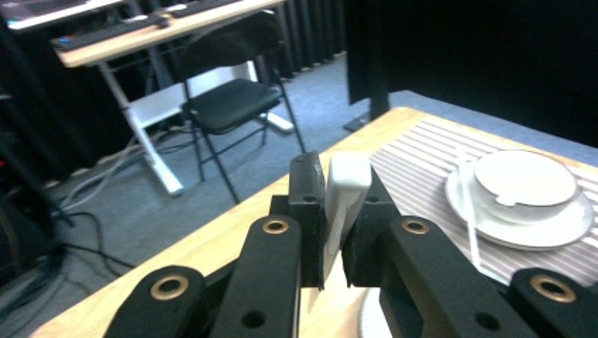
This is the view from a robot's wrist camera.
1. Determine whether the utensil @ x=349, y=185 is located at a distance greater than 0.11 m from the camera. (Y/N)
N
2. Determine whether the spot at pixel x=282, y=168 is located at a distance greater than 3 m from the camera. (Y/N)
N
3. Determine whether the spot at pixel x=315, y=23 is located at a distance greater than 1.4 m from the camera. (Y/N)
Y
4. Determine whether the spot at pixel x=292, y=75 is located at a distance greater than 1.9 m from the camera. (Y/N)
Y
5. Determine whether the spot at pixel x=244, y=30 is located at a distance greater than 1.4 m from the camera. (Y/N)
N
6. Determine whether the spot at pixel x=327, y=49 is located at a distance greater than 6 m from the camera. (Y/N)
N
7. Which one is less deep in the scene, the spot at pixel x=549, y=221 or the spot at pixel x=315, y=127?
the spot at pixel x=549, y=221
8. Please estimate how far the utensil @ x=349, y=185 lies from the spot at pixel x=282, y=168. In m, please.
1.53 m
